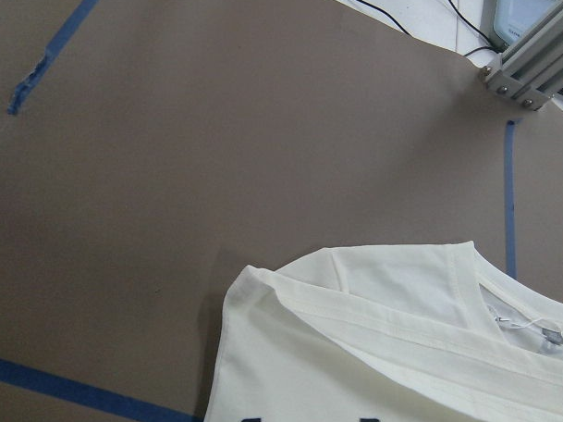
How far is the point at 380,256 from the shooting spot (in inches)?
12.71

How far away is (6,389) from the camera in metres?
0.218

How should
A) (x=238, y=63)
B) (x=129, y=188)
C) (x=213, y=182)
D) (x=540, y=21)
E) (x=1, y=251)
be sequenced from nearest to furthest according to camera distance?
(x=1, y=251)
(x=129, y=188)
(x=213, y=182)
(x=238, y=63)
(x=540, y=21)

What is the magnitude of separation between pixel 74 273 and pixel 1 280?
0.037 metres

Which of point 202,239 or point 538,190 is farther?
point 538,190

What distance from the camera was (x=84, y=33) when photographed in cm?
32.4

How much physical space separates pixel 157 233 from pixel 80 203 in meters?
0.051

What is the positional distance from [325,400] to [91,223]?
0.596 feet

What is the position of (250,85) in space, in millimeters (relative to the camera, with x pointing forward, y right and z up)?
(354, -25, 103)

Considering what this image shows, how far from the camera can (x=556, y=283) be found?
0.370 meters

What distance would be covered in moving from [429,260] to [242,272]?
0.151 metres

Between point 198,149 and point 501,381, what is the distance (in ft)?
0.911

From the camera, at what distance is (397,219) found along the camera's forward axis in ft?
1.128

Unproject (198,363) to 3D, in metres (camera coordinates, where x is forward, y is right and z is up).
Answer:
(0.253, -0.049, -0.089)

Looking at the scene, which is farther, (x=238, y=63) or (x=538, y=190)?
(x=538, y=190)

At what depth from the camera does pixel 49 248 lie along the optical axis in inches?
9.97

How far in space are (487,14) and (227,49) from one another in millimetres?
561

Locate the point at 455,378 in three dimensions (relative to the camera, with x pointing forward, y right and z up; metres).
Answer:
(0.301, 0.122, -0.117)

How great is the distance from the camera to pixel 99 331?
24.3cm

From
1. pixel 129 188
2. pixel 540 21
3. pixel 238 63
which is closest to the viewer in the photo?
pixel 129 188

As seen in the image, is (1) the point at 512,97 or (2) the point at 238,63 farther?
(1) the point at 512,97

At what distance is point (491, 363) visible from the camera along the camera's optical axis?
31.5 centimetres

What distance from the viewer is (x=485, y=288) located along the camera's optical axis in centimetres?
34.2
